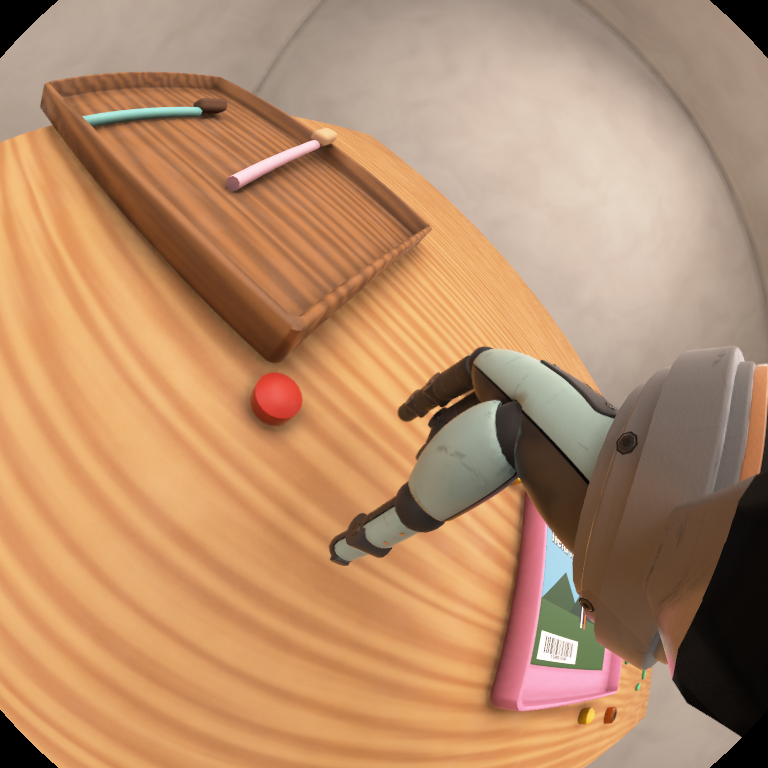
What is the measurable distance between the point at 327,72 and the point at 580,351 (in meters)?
2.954

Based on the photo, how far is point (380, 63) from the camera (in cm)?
125.7

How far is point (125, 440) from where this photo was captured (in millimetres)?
104

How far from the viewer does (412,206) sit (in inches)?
22.06

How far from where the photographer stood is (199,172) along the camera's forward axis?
20.4 cm

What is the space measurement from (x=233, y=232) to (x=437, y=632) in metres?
0.327

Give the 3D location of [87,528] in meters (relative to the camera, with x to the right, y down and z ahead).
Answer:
(-0.127, 0.062, 0.074)

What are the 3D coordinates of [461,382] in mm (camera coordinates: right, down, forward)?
(34, -1, 129)

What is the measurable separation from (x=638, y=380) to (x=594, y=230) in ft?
4.454

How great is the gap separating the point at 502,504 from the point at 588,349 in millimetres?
2387

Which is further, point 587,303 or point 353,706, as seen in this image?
point 587,303

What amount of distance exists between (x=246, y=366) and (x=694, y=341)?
3.029 metres

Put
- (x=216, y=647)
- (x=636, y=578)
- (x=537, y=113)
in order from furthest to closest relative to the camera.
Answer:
1. (x=537, y=113)
2. (x=216, y=647)
3. (x=636, y=578)

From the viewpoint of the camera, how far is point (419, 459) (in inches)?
3.52

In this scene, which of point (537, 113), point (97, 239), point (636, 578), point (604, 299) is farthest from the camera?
point (604, 299)

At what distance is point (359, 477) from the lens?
0.181 m

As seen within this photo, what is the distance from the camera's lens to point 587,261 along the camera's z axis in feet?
5.511

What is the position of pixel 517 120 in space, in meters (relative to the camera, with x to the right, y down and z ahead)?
(0.854, -1.685, 1.286)

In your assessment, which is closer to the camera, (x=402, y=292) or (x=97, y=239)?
(x=97, y=239)

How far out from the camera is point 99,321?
0.114 m

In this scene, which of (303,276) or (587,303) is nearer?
(303,276)

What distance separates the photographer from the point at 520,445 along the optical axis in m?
0.066

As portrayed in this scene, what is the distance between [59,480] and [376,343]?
0.789 feet
